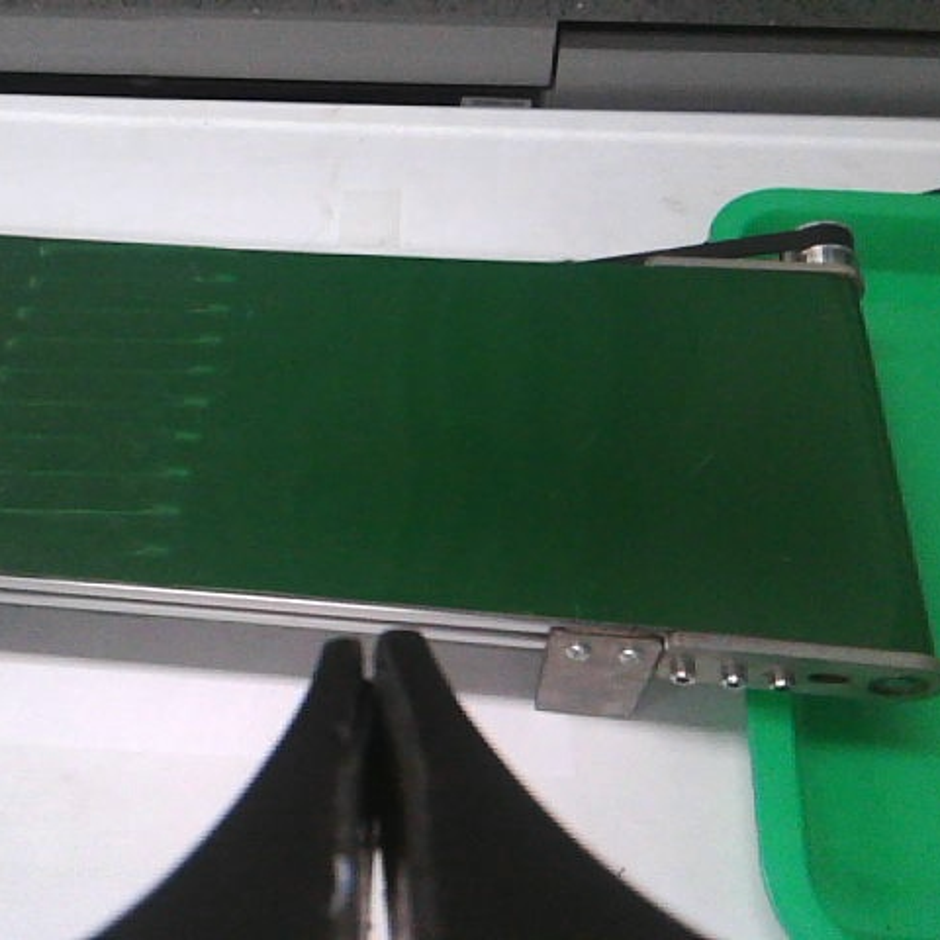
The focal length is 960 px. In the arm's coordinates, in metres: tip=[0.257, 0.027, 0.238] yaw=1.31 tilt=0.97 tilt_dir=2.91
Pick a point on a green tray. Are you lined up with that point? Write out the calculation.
Green tray: at (874, 798)
Where the gripper would land if lowered vertically: (416, 934)
Error right in the image ≈ 0.153 m
Error up in the image ≈ 0.049 m
Image right, in the arm's axes = (cos(yaw), sin(yaw)) = (cos(1.31), sin(1.31)) = (0.258, 0.966)
Image up, in the arm's axes = (-sin(yaw), cos(yaw)) = (-0.966, 0.258)
Move = error right × image right + error up × image up = 0.153 × (0.258, 0.966) + 0.049 × (-0.966, 0.258) = (-0.008, 0.160) m
Target = tip + move = (0.257, 0.027) + (-0.008, 0.160) = (0.249, 0.187) m
Length of the move = √((-0.008)² + 0.160²) = 0.160 m
Lined up (within 0.02 m)? 0.160 ≥ 0.02, so no
